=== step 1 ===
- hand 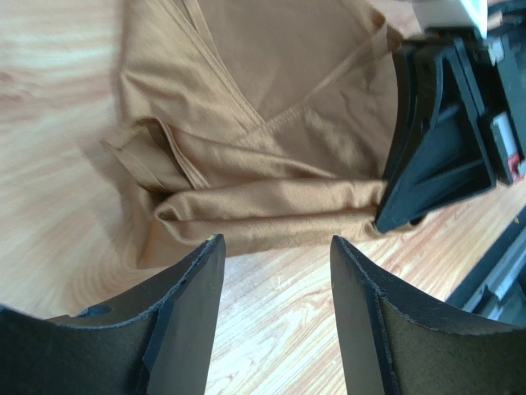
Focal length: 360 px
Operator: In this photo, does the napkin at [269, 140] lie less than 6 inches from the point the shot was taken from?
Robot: no
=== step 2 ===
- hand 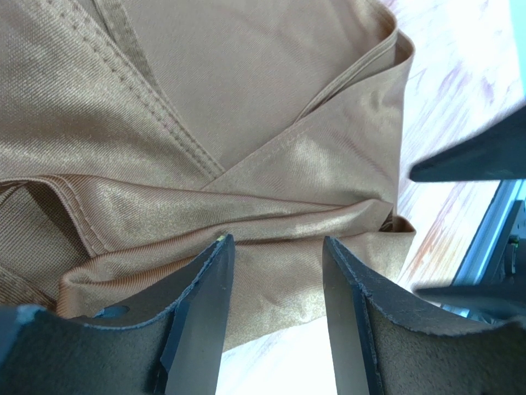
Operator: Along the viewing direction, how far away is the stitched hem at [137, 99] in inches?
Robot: roughly 5.3 inches
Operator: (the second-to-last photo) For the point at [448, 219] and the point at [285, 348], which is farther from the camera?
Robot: the point at [448, 219]
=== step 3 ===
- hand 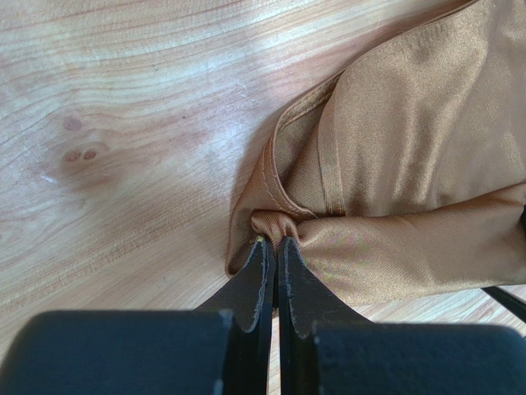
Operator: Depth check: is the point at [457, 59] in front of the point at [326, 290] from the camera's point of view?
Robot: no
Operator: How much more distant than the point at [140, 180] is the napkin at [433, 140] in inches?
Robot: roughly 1.8 inches
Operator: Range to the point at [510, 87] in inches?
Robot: roughly 7.8 inches
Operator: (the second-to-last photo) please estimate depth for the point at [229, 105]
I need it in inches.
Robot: roughly 6.6 inches
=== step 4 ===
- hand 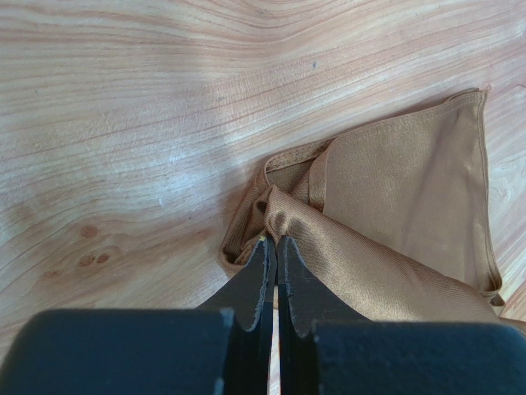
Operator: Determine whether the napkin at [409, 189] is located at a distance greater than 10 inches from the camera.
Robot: no
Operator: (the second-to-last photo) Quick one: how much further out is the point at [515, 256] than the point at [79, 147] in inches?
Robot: roughly 3.2 inches
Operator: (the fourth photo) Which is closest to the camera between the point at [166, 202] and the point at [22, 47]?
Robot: the point at [22, 47]
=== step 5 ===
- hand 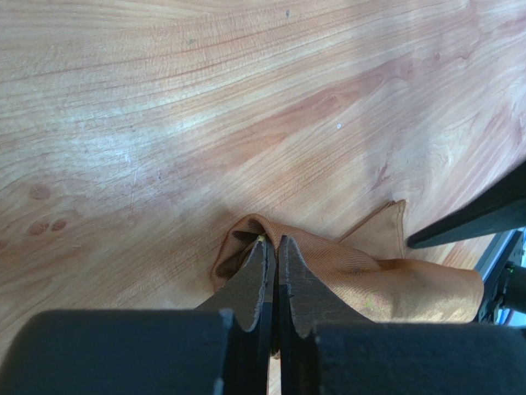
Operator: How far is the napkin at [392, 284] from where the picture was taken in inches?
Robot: roughly 8.2 inches
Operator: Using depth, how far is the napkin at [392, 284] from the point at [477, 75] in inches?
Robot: roughly 9.6 inches
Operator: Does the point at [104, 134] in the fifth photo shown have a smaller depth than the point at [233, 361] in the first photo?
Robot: yes
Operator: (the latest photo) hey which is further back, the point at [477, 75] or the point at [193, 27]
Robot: the point at [477, 75]
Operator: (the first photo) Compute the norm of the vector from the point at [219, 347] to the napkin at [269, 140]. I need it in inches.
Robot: roughly 5.4 inches
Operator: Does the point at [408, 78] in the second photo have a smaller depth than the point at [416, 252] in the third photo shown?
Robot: no
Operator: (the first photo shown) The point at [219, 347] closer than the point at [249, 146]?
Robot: yes
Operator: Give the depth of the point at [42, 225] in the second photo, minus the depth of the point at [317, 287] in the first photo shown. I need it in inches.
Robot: -5.3 inches
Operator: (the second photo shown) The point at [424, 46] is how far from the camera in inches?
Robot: roughly 11.9 inches
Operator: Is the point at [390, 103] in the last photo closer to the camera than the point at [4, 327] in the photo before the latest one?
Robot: no
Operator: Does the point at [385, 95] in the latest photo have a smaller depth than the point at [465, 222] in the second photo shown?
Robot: yes
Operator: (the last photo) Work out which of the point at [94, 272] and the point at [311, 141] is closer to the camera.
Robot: the point at [94, 272]
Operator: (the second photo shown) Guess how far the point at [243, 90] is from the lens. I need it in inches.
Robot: roughly 6.8 inches
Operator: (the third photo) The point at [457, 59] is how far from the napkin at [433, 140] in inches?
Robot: roughly 1.6 inches
